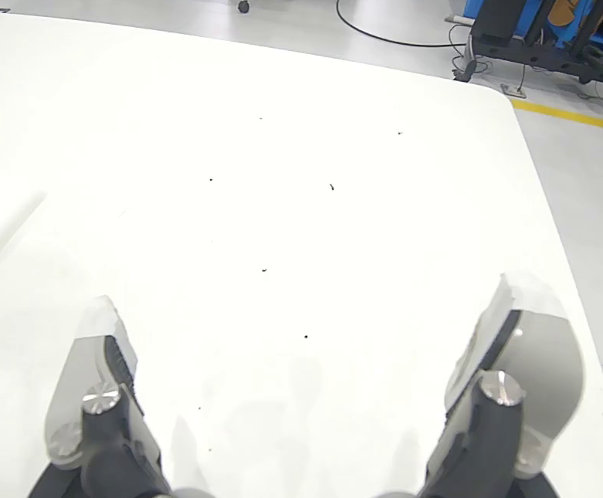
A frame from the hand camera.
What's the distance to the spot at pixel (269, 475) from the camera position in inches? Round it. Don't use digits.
seven inches
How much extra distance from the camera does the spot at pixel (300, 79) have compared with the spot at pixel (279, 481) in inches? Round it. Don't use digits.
ten inches
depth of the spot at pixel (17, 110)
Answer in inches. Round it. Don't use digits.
thirteen inches
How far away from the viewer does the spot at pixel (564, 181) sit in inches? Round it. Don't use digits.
sixty-one inches
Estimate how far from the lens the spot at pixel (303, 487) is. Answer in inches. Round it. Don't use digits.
seven inches
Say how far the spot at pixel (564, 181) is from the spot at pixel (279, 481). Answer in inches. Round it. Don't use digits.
seventy-one inches
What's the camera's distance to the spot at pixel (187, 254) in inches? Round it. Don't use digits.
ten inches
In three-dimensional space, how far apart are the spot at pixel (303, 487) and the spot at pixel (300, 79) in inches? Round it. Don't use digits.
fifteen inches
